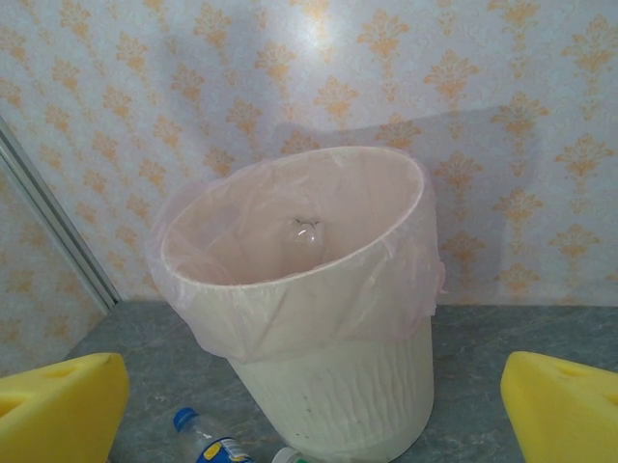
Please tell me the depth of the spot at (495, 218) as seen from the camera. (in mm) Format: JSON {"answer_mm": 524}
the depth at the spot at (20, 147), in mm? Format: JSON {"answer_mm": 722}
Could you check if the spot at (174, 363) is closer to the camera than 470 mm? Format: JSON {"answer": false}
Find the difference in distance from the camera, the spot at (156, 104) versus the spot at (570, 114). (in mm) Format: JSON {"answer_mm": 153}
